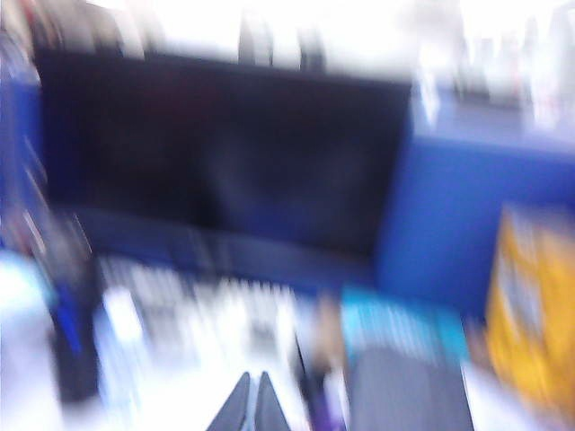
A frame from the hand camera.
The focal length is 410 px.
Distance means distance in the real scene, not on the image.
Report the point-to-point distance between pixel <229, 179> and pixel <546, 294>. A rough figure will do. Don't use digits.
twenty-one inches
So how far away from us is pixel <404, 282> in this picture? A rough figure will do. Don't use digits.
thirty-three inches
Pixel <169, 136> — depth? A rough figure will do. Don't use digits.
twenty-six inches
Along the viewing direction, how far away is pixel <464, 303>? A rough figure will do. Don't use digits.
thirty-two inches
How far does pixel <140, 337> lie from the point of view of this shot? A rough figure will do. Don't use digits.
twenty-eight inches
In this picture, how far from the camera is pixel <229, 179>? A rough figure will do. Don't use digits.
twenty-seven inches
